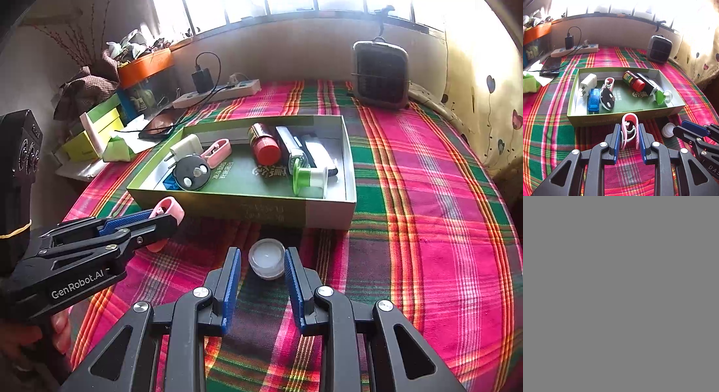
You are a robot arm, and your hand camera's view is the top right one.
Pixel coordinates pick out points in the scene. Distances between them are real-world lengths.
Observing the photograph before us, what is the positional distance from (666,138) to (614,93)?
0.502 ft

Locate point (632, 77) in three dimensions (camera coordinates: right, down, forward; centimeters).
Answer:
(2.7, -5.0, 22.2)

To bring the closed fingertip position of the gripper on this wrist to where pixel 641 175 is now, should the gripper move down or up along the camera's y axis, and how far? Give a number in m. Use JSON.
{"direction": "down", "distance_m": 0.079}

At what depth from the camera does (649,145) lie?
7.2 centimetres

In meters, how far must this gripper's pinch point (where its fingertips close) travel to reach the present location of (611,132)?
0.043

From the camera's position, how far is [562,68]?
0.279 m

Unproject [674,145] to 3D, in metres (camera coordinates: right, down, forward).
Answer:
(0.105, 0.093, 0.144)

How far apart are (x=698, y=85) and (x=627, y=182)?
71.8 centimetres

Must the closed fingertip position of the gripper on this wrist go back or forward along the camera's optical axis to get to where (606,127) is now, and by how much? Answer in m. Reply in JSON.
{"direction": "forward", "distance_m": 0.031}

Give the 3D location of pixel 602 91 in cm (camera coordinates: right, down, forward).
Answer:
(-3.4, -1.3, 16.9)

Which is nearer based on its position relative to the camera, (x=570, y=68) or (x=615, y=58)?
(x=570, y=68)

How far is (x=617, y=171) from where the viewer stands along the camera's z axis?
4.23 inches

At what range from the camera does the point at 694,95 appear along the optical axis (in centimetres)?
27.7

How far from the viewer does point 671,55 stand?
1.877 feet

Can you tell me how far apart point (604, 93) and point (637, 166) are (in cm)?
14.1

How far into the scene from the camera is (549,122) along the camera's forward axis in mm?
144

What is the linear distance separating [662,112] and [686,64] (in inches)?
22.34

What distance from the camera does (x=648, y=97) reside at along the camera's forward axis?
22.6 cm

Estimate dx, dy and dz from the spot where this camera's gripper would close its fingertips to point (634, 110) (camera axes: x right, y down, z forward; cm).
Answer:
(1.7, -1.5, 6.3)

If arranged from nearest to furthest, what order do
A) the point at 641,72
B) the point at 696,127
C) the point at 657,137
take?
the point at 696,127
the point at 657,137
the point at 641,72

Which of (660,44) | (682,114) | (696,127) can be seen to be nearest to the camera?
(696,127)

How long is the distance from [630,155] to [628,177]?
3.8 cm

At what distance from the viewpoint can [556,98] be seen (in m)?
0.187

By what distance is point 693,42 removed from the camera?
0.408 metres

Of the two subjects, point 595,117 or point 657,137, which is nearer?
point 595,117

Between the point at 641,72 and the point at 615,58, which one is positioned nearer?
the point at 641,72

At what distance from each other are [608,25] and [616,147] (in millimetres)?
596
